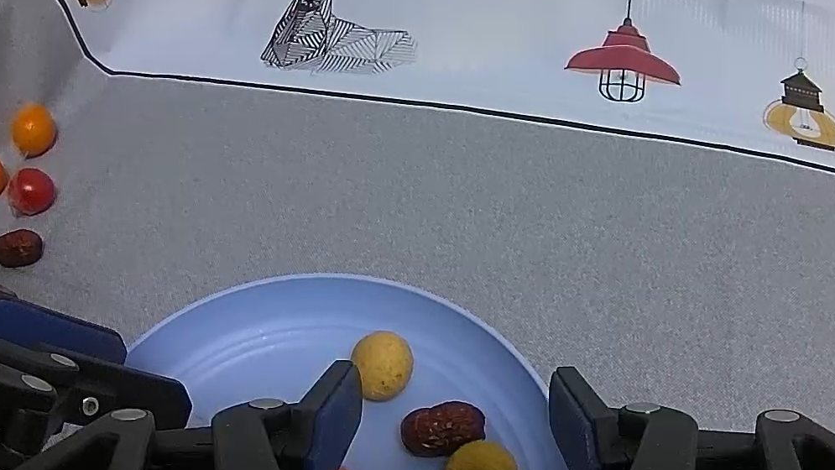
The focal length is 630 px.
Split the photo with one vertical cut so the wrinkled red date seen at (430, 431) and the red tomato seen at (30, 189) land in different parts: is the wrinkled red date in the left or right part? right
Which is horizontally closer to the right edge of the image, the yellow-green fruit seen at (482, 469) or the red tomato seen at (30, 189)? the yellow-green fruit
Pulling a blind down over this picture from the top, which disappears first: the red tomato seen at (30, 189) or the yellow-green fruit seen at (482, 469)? the red tomato
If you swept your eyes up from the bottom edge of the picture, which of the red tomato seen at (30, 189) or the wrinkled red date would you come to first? the wrinkled red date
